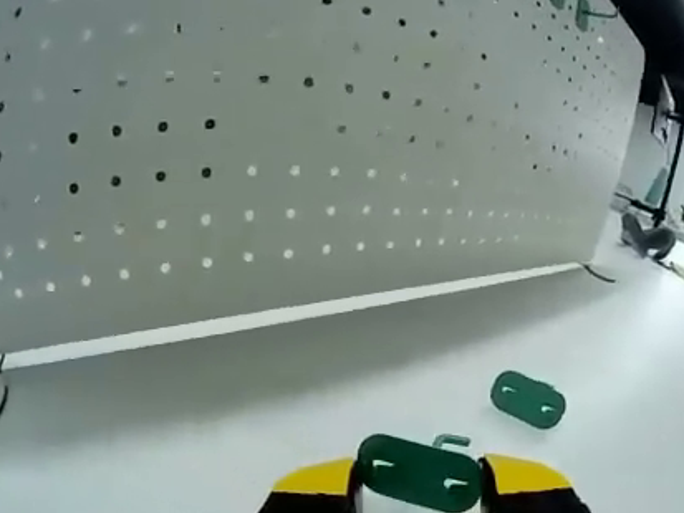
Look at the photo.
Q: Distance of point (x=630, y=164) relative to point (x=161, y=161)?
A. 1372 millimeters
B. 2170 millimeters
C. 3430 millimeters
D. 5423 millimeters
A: D
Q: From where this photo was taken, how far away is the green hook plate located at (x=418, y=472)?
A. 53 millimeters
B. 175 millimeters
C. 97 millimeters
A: C
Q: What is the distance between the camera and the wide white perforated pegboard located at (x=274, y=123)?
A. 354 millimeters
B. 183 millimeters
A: B
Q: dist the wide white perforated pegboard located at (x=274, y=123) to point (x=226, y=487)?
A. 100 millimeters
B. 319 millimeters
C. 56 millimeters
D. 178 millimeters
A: D
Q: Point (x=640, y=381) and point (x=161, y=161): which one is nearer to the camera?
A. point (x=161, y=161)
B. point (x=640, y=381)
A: A
